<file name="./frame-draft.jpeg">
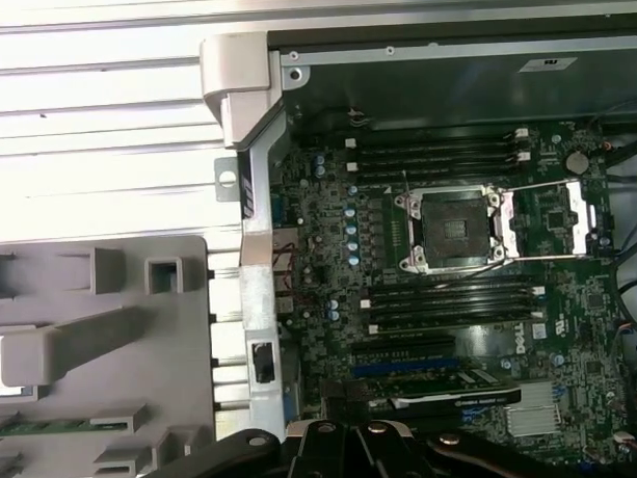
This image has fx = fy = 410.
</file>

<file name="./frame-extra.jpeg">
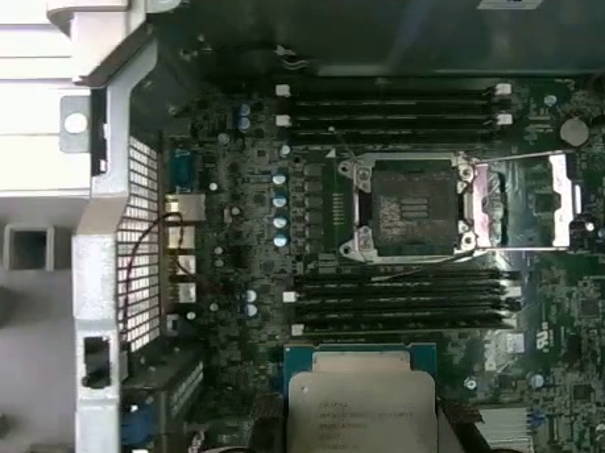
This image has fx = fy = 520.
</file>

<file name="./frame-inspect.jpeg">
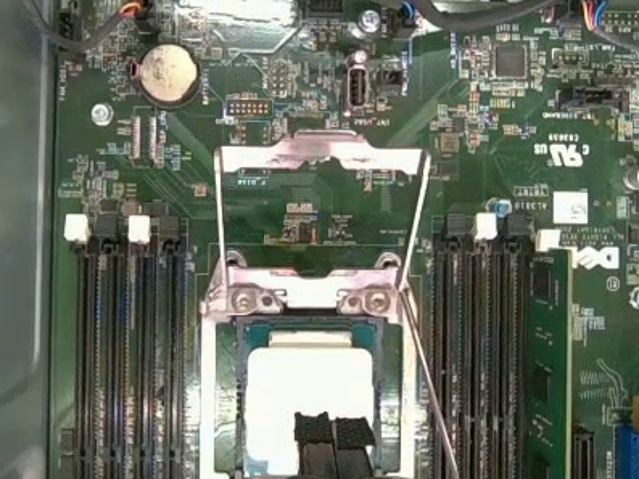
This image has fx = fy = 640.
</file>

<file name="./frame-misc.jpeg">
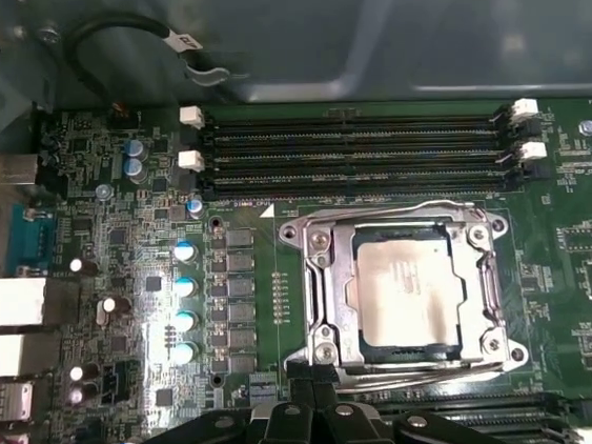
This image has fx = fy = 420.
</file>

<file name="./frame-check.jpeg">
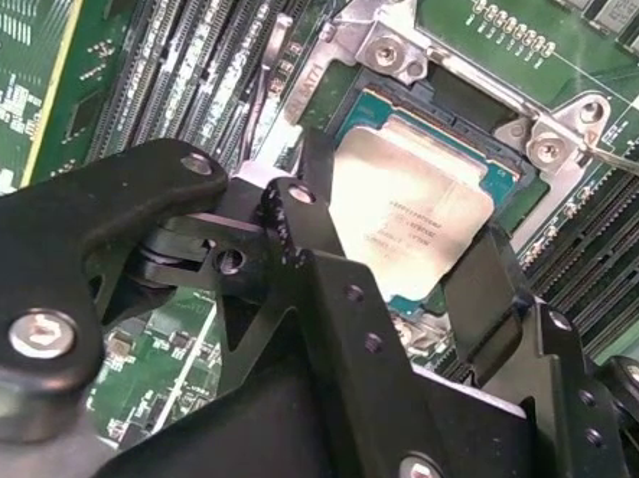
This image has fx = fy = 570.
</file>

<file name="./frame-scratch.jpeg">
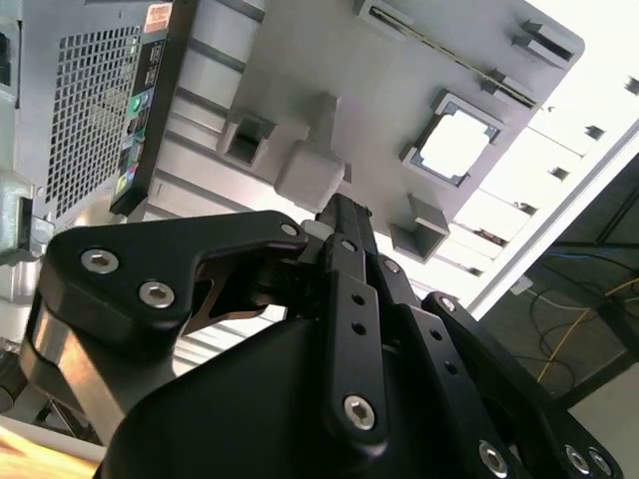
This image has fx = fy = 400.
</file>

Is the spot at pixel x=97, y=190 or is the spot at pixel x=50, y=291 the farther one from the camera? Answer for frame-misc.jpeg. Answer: spot at pixel x=97, y=190
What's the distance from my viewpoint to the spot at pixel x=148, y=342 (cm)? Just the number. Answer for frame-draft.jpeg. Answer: 36.4
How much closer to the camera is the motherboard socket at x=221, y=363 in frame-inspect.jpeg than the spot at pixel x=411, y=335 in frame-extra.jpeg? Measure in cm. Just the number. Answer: 12.3
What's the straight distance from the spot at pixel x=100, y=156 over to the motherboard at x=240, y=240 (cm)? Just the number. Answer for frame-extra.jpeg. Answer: 14.7
